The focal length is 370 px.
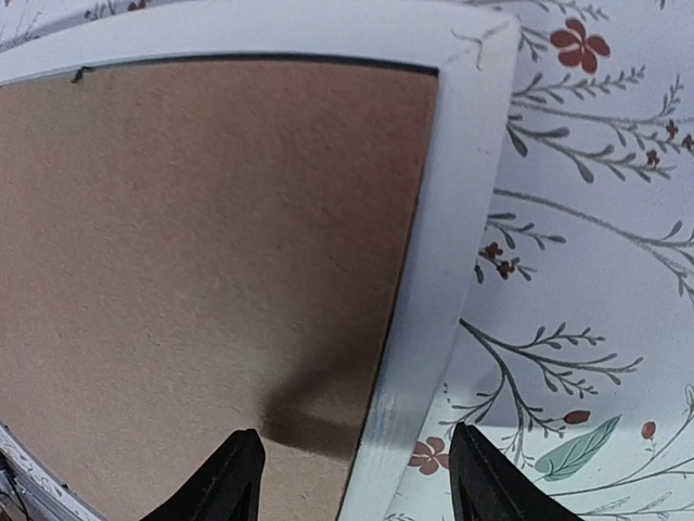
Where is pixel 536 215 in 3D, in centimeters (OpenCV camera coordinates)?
(4.5, -1.0, 8.1)

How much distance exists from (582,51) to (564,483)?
13.3cm

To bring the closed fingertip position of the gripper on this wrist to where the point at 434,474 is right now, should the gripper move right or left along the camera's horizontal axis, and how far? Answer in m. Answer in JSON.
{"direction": "right", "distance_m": 0.028}

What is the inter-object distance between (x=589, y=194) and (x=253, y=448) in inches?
4.29

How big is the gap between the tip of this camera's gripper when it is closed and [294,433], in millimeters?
23

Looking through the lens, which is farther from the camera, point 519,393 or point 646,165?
point 519,393

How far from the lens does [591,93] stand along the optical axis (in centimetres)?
6.9

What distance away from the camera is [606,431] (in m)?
0.089

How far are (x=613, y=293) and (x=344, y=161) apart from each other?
0.077 meters

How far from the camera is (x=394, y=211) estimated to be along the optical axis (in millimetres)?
82

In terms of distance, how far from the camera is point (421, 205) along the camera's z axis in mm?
80

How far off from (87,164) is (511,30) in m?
0.132

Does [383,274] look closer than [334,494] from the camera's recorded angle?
Yes

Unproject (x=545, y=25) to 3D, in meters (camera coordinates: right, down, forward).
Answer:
(0.047, -0.056, 0.068)

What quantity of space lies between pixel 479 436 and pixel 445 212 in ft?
0.186

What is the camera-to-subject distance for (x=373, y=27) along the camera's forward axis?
7.2 centimetres

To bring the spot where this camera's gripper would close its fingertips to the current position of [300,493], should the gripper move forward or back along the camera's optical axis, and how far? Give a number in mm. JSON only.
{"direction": "forward", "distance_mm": 22}

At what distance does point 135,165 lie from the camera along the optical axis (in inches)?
3.82

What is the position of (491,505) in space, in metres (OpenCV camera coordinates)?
(0.030, 0.051, 0.061)

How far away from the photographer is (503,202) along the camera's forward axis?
0.083 metres

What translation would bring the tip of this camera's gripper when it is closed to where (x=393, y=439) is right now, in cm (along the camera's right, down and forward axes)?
(1.2, 0.1, 0.6)

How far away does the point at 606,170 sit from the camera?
73 millimetres

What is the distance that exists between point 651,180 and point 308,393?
0.358ft

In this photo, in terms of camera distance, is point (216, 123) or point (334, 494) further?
point (334, 494)

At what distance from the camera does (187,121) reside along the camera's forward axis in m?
0.089
